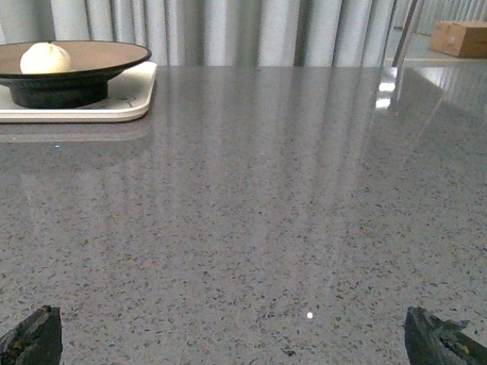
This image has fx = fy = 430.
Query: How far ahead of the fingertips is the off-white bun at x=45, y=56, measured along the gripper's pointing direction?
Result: 41.0 cm.
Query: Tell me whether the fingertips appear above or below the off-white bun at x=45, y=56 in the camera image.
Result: The fingertips appear below the off-white bun at x=45, y=56 in the camera image.
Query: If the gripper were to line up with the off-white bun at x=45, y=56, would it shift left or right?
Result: Should be left.
